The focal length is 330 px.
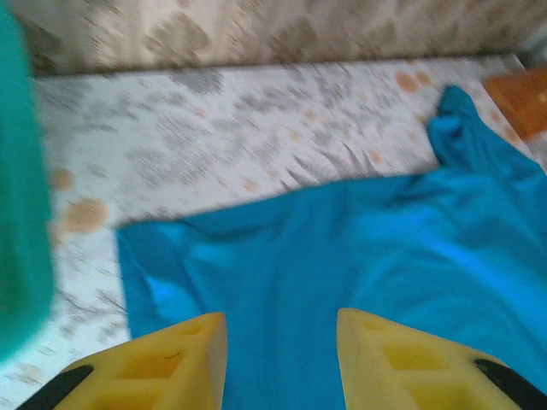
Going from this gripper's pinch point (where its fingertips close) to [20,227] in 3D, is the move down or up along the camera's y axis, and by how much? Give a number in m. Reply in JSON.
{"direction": "up", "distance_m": 0.024}

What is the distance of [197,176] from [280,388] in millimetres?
199

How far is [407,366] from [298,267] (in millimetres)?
240

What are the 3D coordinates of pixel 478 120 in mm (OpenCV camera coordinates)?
(295, -125, 482)

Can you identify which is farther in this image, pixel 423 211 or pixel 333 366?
pixel 423 211

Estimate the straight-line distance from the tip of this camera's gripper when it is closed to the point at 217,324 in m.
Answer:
0.02

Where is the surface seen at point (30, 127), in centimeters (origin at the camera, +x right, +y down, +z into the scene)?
(-13.7, -4.3, 18.3)

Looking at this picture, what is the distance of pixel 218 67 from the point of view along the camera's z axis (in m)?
0.39

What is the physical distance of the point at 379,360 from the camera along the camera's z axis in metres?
0.06

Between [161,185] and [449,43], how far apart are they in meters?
0.52

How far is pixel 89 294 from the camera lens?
251 millimetres

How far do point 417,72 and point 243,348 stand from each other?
47.5 cm

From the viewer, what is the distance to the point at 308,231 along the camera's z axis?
0.33 meters

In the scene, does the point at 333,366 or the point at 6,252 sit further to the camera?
the point at 333,366

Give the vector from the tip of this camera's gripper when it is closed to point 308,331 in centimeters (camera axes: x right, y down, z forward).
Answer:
(2.6, 7.5, 19.5)

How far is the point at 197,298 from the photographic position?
27.2 cm

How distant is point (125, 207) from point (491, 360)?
0.28m

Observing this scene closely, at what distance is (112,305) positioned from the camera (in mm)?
253

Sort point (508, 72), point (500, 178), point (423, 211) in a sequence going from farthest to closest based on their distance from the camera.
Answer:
point (508, 72) > point (500, 178) > point (423, 211)

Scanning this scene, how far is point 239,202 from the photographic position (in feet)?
1.06

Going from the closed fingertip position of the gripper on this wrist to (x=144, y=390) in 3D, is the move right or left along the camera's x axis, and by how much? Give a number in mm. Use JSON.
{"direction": "left", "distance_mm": 25}

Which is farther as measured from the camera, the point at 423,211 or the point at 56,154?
the point at 423,211

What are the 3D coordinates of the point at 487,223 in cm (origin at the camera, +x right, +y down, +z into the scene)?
(25.8, 2.2, 40.3)

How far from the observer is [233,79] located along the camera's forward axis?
1.260ft

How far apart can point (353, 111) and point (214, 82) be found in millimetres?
179

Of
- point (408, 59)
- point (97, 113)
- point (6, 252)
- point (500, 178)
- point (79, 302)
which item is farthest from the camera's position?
point (408, 59)

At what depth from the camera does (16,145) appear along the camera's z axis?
174 mm
